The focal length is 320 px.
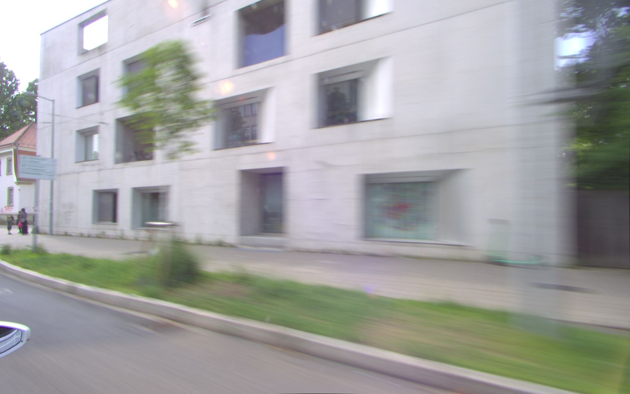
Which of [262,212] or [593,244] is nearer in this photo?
[593,244]

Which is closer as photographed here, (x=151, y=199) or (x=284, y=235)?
(x=284, y=235)

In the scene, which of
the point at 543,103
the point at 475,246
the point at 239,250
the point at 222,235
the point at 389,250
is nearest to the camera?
the point at 543,103

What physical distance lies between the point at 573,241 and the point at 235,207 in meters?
11.3

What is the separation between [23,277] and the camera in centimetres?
825

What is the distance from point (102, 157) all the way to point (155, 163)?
5023mm

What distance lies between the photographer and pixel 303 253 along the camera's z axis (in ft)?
36.9

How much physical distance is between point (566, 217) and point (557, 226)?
29 cm

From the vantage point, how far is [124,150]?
60.6ft

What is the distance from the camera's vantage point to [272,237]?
12.6 meters

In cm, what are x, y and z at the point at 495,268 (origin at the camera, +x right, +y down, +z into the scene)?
(454, 159, 812)

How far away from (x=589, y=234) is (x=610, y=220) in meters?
0.55

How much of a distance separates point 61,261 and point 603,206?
15.0 m

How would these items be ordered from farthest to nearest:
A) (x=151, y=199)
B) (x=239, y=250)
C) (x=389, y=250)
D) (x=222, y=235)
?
1. (x=151, y=199)
2. (x=222, y=235)
3. (x=239, y=250)
4. (x=389, y=250)

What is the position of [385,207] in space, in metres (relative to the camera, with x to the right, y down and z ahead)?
(2.37, 0.15, 10.89)

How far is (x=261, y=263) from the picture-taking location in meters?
9.30

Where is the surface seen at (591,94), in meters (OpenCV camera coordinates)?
(2.95, -1.12, 3.44)

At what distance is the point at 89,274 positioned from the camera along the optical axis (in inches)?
265

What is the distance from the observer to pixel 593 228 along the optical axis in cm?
820

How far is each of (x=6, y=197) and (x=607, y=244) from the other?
4922 centimetres

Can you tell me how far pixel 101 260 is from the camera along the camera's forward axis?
30.4ft

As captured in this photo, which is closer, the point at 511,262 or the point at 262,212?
the point at 511,262

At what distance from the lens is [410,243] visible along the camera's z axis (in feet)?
32.3
